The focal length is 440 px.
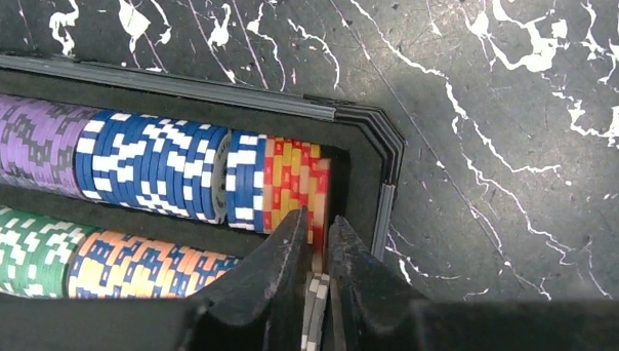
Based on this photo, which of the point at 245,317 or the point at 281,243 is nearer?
the point at 245,317

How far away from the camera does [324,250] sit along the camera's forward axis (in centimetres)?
17.3

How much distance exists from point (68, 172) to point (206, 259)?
6.4 centimetres

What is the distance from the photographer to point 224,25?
0.221m

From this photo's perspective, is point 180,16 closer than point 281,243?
No

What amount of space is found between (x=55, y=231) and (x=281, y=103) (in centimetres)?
11.4

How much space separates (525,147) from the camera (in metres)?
0.203

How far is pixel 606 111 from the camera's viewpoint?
19.2 cm

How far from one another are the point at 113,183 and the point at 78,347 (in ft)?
0.501

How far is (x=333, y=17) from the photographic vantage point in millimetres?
210

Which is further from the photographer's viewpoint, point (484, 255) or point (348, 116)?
point (484, 255)

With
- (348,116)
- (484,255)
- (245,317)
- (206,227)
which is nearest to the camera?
(245,317)

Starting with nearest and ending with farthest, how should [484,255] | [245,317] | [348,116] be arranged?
[245,317] → [348,116] → [484,255]

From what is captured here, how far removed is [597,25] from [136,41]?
221 mm

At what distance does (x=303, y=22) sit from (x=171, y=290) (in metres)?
0.135

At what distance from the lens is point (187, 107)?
0.180 m

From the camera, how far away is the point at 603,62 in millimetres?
189

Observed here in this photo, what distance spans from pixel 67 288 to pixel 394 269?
0.499ft

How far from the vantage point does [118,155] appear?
6.69 inches

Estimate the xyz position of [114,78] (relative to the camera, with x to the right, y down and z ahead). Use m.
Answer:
(-0.079, -0.039, 0.181)

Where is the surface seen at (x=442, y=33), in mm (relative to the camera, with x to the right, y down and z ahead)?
(61, -65, 201)

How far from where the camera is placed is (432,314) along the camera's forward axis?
41 mm

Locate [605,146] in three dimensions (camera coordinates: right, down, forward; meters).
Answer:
(0.134, -0.013, 0.195)
